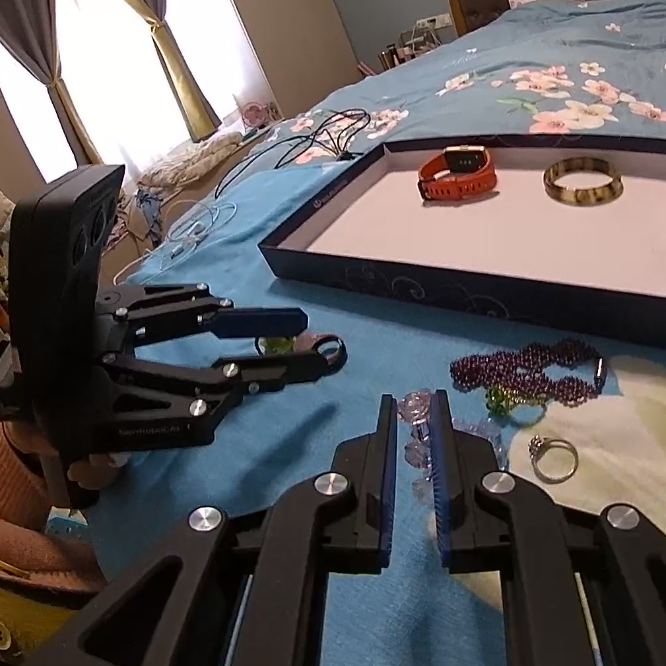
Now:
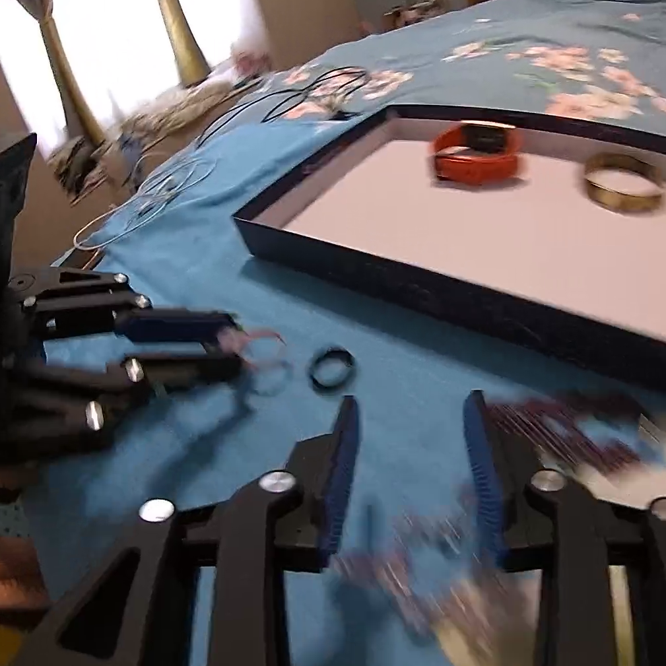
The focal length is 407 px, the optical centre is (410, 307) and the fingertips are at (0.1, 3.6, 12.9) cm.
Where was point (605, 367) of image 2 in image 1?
[561, 323]
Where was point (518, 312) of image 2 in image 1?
[488, 288]
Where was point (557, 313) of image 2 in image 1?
[520, 282]
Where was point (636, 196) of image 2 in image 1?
[592, 190]
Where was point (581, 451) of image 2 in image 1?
[544, 390]
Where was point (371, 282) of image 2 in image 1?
[371, 283]
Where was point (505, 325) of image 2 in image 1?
[478, 301]
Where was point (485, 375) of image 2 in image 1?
[463, 341]
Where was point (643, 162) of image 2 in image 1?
[603, 161]
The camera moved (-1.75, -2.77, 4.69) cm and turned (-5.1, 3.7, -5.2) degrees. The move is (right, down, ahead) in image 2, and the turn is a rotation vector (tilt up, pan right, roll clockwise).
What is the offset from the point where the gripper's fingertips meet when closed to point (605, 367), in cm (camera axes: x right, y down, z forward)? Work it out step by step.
In image 1: (561, 323)
Lens distortion: too large to triangulate
Estimated depth ≈ 14.8 cm
Right of the camera ≈ 7.8 cm
Down from the camera ≈ 2.4 cm
From the fingertips = (right, down, depth) − fingertips = (7.8, 2.4, 14.8) − (0.1, 3.6, 12.9) = (7.7, -1.2, 1.9) cm
Would closing now pinch that exact spot? no
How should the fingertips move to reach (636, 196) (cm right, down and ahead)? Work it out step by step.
In image 1: (592, 190)
Lens distortion: too large to triangulate
Estimated depth ≈ 21.3 cm
Right of the camera ≈ 13.8 cm
Down from the camera ≈ -6.7 cm
From the fingertips = (right, down, depth) − fingertips = (13.8, -6.7, 21.3) − (0.1, 3.6, 12.9) = (13.7, -10.3, 8.4) cm
Would closing now pinch that exact spot? no
